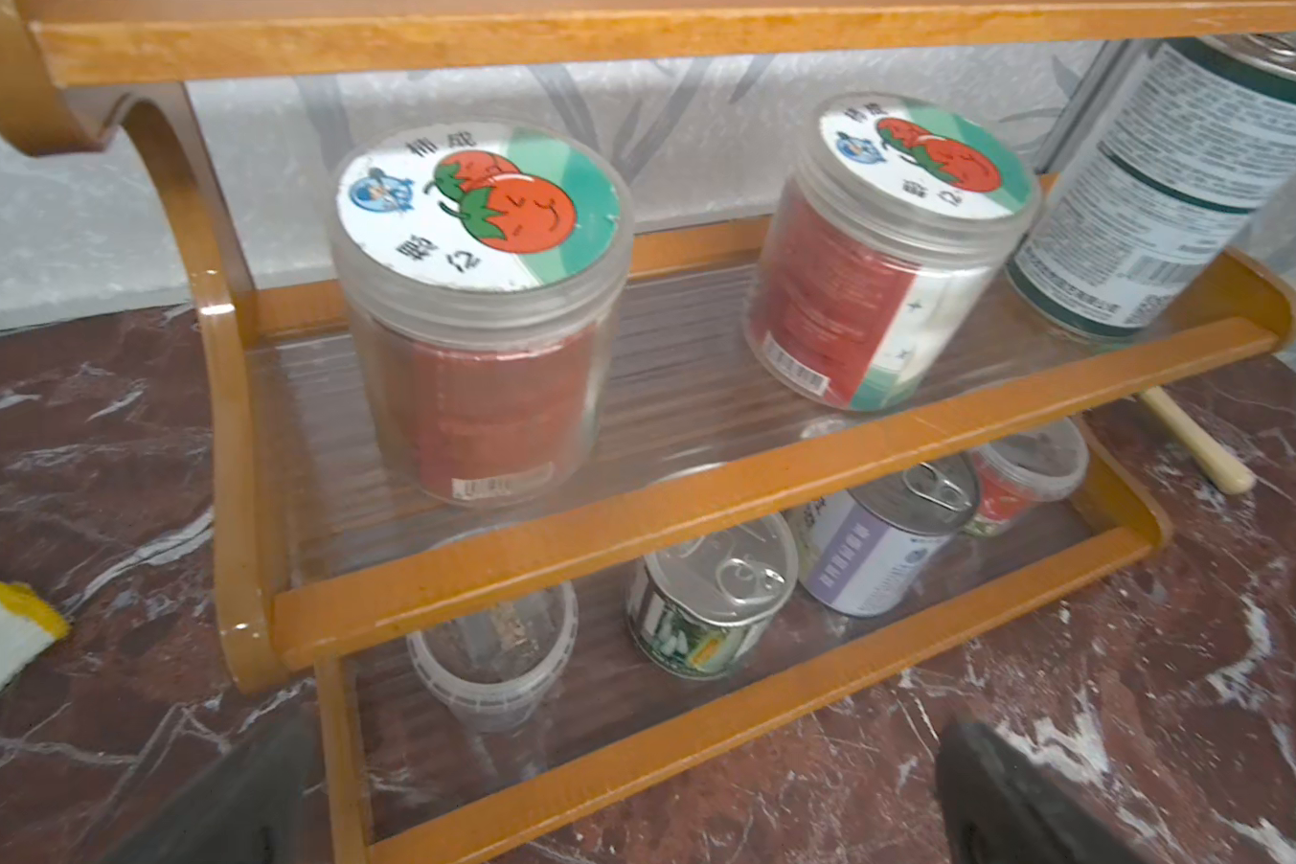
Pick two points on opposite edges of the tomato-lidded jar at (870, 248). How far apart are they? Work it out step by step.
Real size ≈ 7.5 cm
Edge pixels: (780, 203), (976, 301)
Size in pixels = √((976 − 780)² + (301 − 203)²) = 219 px
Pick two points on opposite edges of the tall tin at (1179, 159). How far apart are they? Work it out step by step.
Real size ≈ 6.8 cm
Edge pixels: (1123, 104), (1246, 223)
Size in pixels = √((1246 − 1123)² + (223 − 104)²) = 171 px
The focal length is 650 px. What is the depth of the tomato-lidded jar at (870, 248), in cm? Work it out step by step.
Depth = focal length × real size ÷ size in pixels = 650 × 7.5 ÷ 219 = 22.3 cm
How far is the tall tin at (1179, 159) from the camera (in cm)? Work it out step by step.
Depth = focal length × real size ÷ size in pixels = 650 × 6.8 ÷ 171 = 25.8 cm
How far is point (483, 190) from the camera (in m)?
0.179
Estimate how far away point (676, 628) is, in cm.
29.8
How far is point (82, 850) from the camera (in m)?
0.267
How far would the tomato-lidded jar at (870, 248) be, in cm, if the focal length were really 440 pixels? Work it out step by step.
Depth = focal length × real size ÷ size in pixels = 440 × 7.5 ÷ 219 = 15.1 cm
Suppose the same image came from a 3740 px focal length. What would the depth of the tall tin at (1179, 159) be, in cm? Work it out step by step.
Depth = focal length × real size ÷ size in pixels = 3740 × 6.8 ÷ 171 = 148.7 cm
